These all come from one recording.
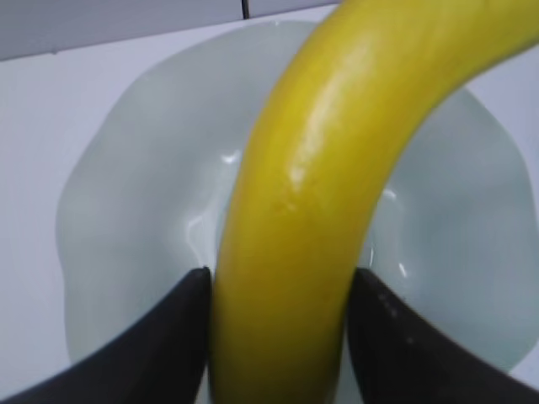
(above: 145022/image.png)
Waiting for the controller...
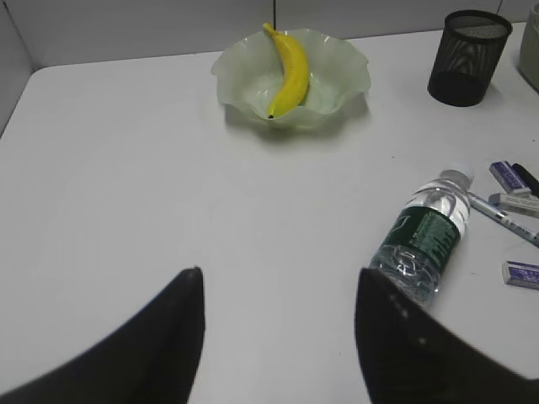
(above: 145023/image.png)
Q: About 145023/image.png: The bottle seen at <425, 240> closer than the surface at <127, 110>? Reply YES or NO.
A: YES
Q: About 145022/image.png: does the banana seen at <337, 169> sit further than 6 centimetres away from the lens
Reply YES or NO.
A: YES
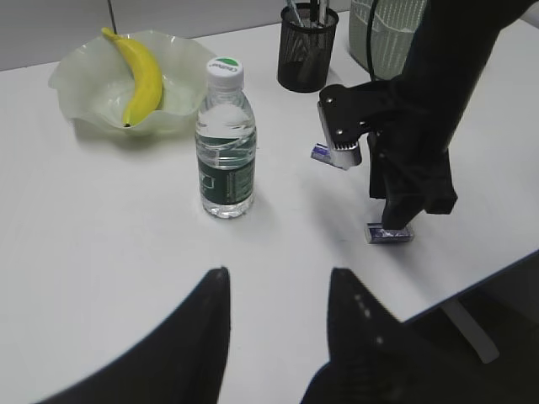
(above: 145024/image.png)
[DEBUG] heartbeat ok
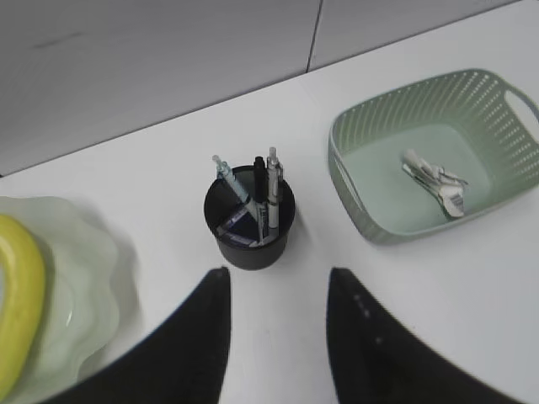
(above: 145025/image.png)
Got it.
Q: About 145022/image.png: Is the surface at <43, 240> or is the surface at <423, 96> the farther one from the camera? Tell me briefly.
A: The surface at <43, 240> lies farther out.
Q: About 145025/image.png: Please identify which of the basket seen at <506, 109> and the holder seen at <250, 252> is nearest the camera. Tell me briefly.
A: That would be the holder.
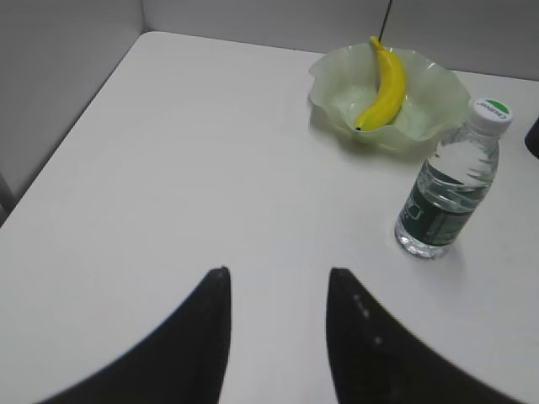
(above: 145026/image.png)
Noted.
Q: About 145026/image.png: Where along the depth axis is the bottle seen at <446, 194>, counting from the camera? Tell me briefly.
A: 36.6 centimetres.
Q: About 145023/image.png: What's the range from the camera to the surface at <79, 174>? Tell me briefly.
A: I'd say 50.4 centimetres.
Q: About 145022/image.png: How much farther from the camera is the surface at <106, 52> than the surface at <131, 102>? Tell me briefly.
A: The gap is 7.8 centimetres.
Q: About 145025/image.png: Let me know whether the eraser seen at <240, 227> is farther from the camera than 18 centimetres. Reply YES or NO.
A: YES
